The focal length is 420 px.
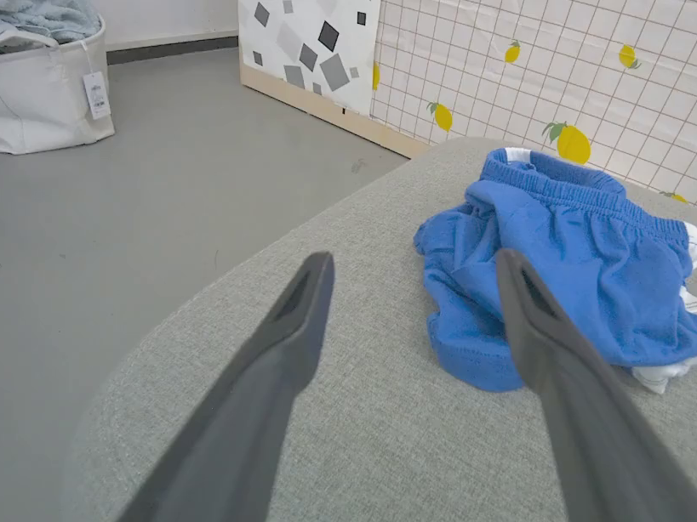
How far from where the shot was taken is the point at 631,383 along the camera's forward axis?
0.22 meters

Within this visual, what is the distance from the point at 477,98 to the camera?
0.96 metres

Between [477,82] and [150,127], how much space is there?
94.4cm

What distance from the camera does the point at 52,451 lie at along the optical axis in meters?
0.58

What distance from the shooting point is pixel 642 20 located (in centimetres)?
68.2

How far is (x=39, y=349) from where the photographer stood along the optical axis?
689 millimetres

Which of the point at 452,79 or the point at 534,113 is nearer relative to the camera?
the point at 534,113

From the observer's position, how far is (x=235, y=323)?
0.26 metres

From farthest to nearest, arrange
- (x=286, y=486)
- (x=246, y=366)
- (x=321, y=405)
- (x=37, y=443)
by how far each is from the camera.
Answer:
(x=37, y=443) > (x=321, y=405) > (x=286, y=486) > (x=246, y=366)

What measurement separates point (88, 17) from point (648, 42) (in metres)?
1.27

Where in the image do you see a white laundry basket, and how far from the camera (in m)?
(25, 87), 0.992 m

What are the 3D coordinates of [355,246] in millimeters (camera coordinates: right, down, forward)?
(6, -12, 315)

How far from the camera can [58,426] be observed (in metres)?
0.60

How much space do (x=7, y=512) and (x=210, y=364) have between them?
1.616 feet

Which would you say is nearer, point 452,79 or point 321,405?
point 321,405

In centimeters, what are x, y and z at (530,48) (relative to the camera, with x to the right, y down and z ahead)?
(39.5, -46.6, 83.0)

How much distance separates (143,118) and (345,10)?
27.31 inches

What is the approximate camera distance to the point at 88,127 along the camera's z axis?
3.678 ft
